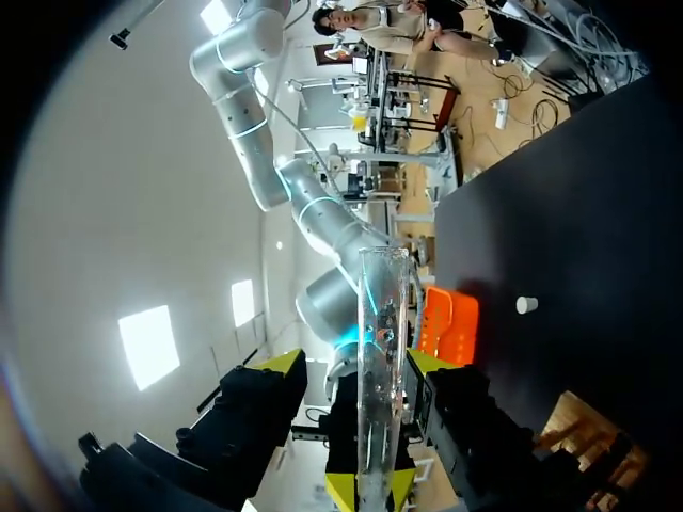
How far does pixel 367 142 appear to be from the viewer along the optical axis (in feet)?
13.45

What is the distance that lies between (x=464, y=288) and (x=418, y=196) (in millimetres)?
3166

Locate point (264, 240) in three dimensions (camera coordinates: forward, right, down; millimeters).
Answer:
(3629, -1503, -453)

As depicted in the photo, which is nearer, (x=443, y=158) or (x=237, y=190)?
(x=443, y=158)

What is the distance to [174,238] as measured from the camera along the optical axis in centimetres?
161.0

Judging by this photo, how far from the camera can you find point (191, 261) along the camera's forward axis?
187.7 cm

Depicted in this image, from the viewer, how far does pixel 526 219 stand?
23.8cm

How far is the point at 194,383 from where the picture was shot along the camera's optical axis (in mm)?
1668

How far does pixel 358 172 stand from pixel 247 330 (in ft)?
13.61

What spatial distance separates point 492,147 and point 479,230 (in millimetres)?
1408

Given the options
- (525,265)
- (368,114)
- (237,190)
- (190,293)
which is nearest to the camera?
(525,265)

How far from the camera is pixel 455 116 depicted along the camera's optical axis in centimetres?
170.3

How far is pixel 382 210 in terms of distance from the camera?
4.94 meters

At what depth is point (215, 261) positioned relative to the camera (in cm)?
231.4

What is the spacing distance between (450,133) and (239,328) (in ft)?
11.36

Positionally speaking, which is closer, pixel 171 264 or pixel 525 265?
pixel 525 265

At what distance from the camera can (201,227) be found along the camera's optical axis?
2.03m

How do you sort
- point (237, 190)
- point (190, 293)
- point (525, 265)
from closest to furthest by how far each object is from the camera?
point (525, 265) → point (190, 293) → point (237, 190)

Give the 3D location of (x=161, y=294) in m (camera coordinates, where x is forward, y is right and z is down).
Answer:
(1.427, -1.644, 0.239)

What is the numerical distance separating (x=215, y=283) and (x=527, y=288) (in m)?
2.78

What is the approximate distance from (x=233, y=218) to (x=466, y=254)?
3.02m

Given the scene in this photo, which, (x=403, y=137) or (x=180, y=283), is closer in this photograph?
(x=180, y=283)

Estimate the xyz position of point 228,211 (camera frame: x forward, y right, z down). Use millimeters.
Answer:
(2603, -1627, -730)
